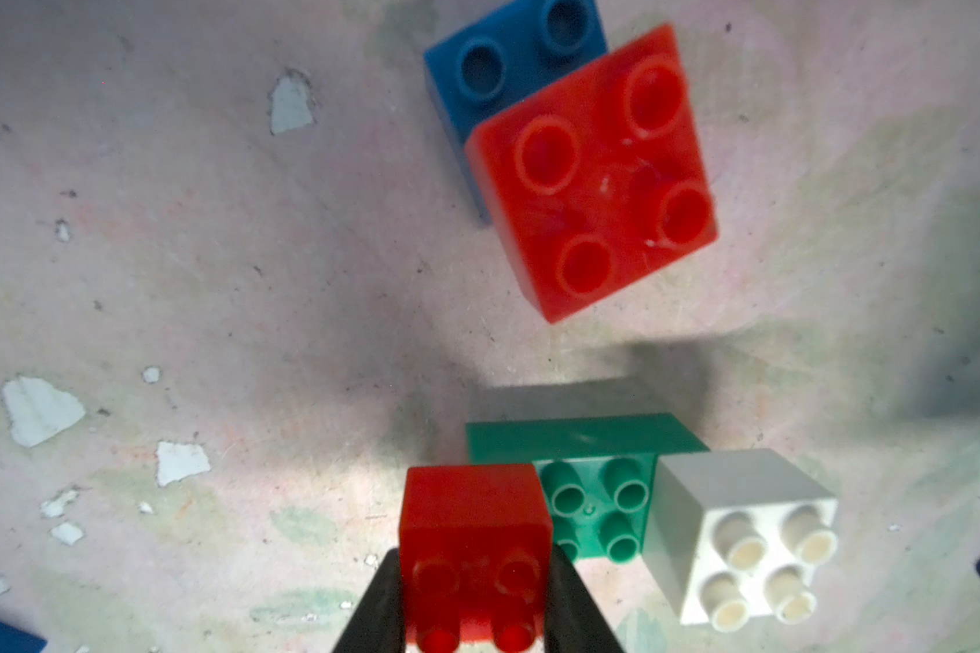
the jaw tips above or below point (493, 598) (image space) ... Above.
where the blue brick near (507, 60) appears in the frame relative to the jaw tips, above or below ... Above.
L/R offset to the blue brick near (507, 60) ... Right: 6 mm.
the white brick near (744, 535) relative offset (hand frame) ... Right: 54 mm, up: 19 mm and back: 11 mm.
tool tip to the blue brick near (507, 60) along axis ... 16 mm.
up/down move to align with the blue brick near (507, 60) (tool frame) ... Up: 96 mm.
